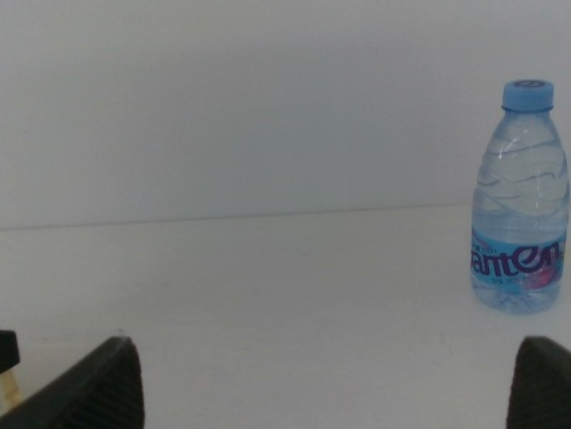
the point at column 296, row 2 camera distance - 551 mm
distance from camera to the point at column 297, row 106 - 593 mm
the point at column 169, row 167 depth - 628 mm
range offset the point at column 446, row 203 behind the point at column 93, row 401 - 535 mm
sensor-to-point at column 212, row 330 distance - 461 mm
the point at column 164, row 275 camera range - 550 mm
